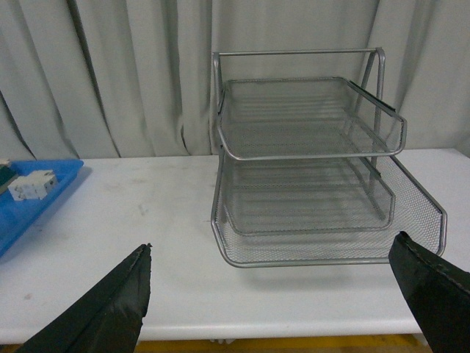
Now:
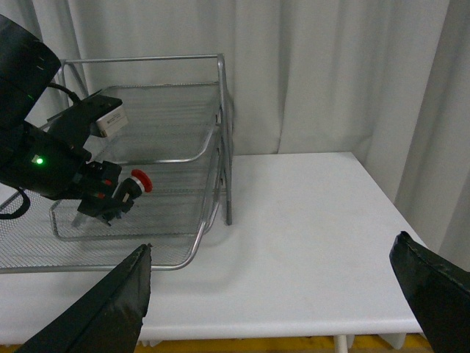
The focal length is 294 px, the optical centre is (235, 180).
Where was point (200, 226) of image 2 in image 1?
moved
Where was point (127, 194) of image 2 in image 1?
moved
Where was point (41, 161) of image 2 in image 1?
moved
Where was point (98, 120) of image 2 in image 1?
moved
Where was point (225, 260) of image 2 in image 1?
hidden
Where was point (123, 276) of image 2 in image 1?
on the gripper
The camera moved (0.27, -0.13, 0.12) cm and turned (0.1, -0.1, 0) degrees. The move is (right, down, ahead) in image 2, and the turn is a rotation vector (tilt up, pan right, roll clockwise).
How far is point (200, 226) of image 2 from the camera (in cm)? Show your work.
Same point in image 1: it moved, so can't triangulate
Estimated depth ~ 32.0 cm
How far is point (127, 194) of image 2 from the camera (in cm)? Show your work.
Same point in image 1: it moved, so can't triangulate
Estimated depth ~ 36.1 cm
